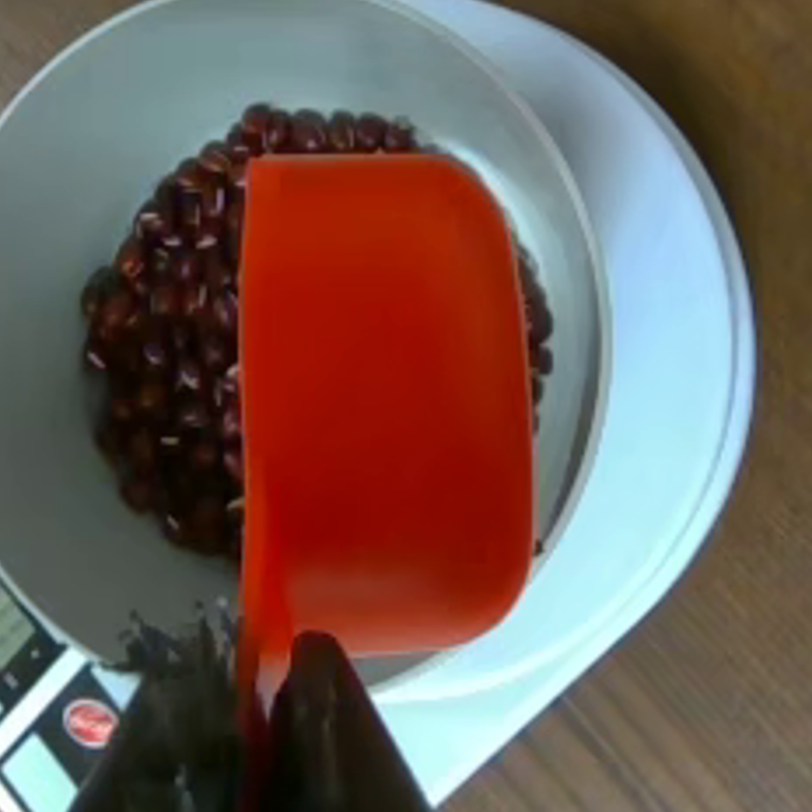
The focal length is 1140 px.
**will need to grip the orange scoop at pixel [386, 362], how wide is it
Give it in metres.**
0.028 m

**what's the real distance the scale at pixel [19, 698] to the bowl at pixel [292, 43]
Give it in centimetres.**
17.1 cm

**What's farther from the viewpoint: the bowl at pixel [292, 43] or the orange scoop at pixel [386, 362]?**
the bowl

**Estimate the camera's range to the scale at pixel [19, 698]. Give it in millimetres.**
274 mm

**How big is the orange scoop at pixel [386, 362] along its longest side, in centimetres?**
5.1 cm

